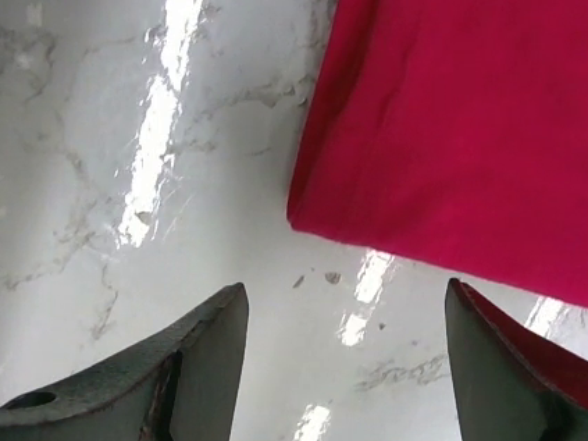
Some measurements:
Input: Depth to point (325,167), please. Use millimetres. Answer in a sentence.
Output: The camera sees point (325,167) at a depth of 167 mm.
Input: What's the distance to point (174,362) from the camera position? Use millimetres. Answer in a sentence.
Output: The camera sees point (174,362) at a depth of 93 mm.
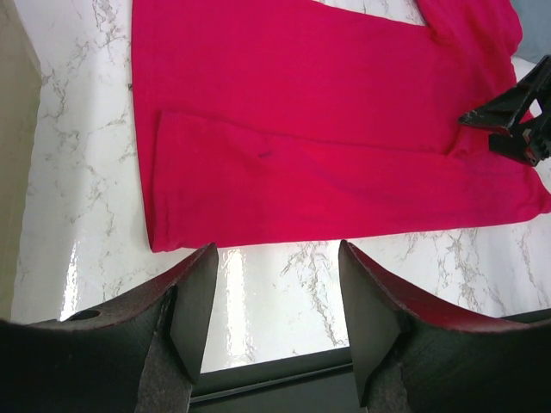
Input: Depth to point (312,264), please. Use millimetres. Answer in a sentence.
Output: The camera sees point (312,264) at a depth of 396 mm.
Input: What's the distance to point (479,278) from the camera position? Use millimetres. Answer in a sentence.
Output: The camera sees point (479,278) at a depth of 516 mm.
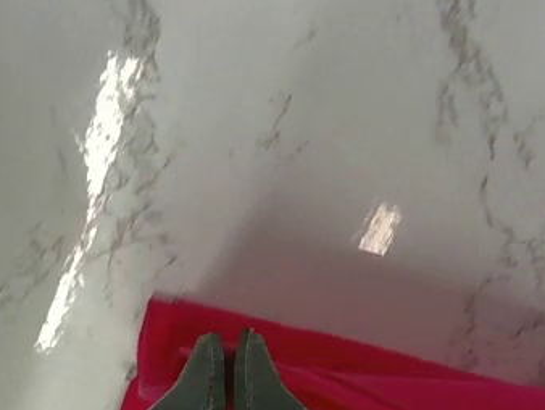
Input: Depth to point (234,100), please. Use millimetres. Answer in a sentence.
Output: The camera sees point (234,100) at a depth of 200 mm.
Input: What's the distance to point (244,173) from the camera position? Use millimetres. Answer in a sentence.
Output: The camera sees point (244,173) at a depth of 205 mm.
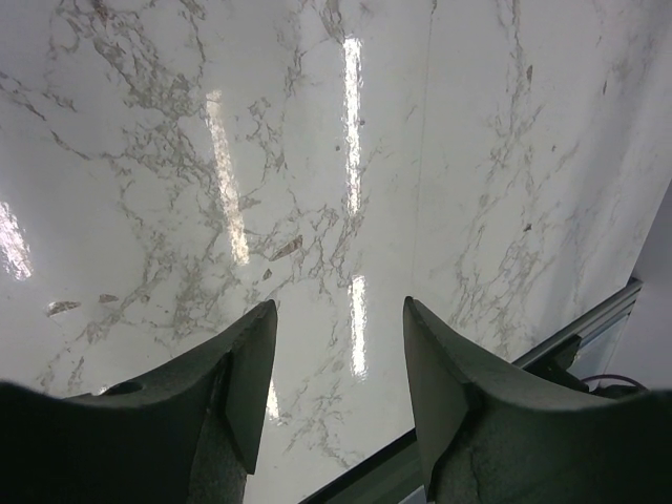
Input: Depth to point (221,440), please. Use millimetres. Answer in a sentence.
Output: The camera sees point (221,440) at a depth of 80 mm.
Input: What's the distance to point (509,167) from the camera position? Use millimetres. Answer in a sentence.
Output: The camera sees point (509,167) at a depth of 365 mm.
